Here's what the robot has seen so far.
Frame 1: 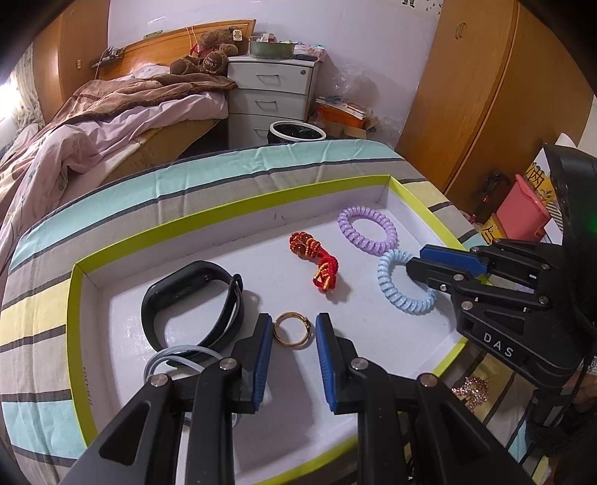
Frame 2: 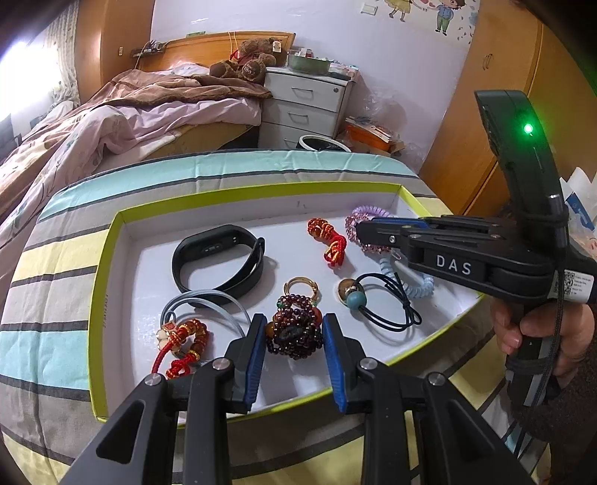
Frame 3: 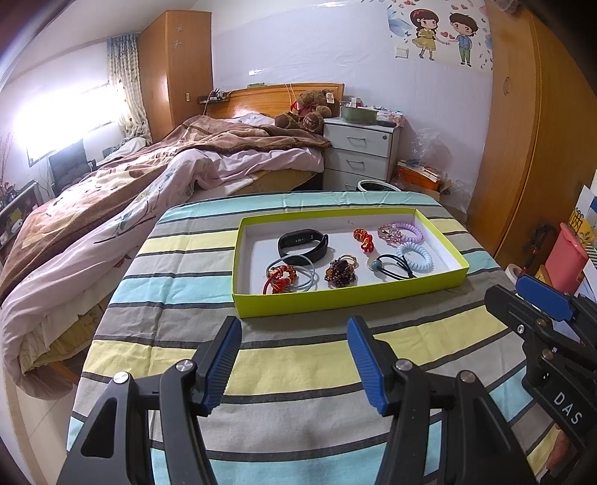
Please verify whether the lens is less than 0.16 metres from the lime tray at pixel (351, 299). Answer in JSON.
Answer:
{"answer": false}
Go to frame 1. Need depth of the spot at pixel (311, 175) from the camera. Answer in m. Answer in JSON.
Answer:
{"answer_m": 0.232}
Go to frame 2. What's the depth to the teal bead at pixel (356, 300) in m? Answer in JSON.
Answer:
{"answer_m": 0.142}
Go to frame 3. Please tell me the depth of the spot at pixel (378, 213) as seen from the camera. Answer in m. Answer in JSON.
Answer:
{"answer_m": 0.339}
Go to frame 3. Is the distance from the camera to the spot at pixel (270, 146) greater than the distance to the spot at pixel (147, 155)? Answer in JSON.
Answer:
{"answer": false}
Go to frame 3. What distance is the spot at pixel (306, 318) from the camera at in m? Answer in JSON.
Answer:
{"answer_m": 0.223}
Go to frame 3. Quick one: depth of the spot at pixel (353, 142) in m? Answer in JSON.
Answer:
{"answer_m": 1.109}
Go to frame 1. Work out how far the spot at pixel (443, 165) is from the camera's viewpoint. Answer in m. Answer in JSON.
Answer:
{"answer_m": 0.734}
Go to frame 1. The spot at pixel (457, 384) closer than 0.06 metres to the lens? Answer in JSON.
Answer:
{"answer": false}
